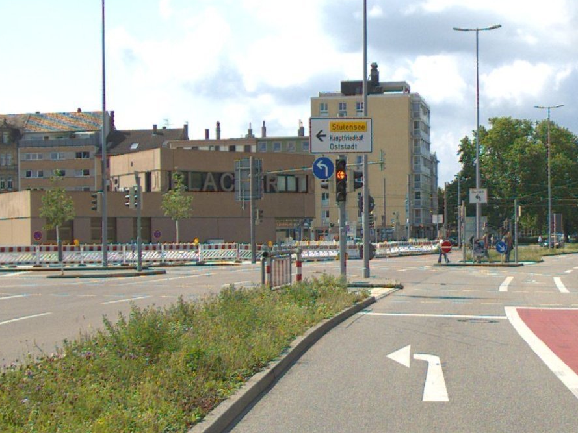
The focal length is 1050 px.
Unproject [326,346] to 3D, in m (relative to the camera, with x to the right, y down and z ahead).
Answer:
(0.50, 1.68, 14.20)

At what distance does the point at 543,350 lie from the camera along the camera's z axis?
551 inches

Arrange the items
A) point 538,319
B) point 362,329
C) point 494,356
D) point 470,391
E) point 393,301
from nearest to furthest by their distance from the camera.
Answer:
point 470,391, point 494,356, point 362,329, point 538,319, point 393,301

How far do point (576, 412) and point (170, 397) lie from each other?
11.5ft

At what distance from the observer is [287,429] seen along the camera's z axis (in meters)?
8.28

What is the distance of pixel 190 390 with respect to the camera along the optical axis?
9.13 metres

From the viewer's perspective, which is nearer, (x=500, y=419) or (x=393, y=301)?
(x=500, y=419)

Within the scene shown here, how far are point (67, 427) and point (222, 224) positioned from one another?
234 feet

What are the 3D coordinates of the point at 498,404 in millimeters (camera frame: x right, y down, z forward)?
(1919, 1650, 9500)

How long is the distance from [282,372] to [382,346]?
3.25 metres

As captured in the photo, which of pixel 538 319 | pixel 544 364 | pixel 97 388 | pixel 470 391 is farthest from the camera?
pixel 538 319

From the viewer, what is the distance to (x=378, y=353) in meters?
13.5

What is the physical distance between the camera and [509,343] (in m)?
15.0

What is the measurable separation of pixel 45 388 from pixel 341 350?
668cm

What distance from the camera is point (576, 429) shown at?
8.07 meters

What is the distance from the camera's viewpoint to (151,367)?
9800mm

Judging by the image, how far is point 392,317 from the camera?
19565 mm

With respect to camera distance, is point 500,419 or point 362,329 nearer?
point 500,419

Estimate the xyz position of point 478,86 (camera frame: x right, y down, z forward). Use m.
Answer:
(10.17, -6.71, 56.00)

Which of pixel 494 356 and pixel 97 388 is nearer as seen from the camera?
pixel 97 388

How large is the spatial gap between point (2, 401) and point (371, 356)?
6.24m

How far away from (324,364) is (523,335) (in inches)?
193

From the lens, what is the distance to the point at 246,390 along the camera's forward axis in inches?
379
